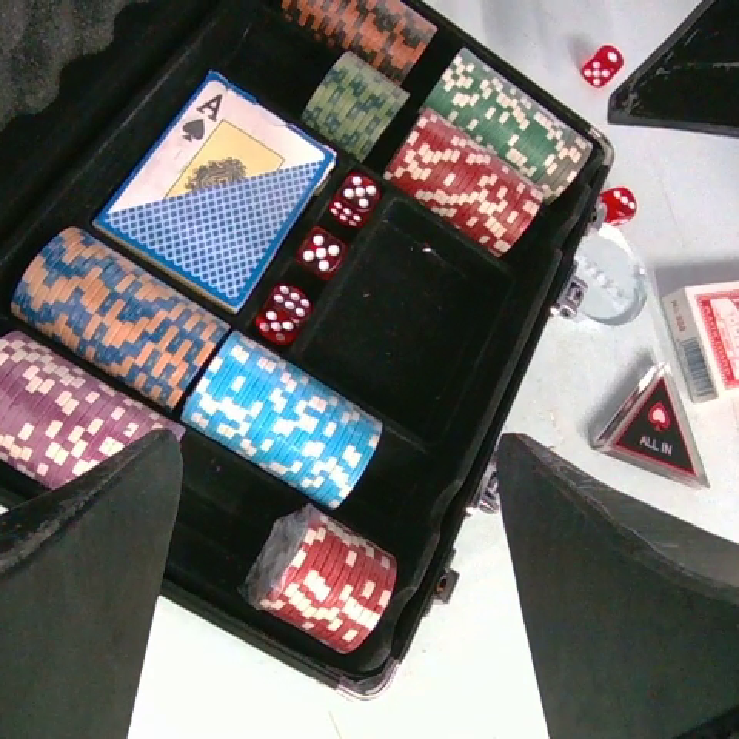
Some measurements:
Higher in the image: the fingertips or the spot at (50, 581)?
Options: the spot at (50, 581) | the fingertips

the fingertips

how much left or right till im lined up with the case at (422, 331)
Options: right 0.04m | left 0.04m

right 0.04m

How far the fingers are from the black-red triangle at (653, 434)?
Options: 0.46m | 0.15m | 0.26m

0.26m

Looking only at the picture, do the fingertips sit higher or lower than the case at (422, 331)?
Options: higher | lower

lower

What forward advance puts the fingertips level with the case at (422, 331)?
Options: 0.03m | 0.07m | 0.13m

0.13m

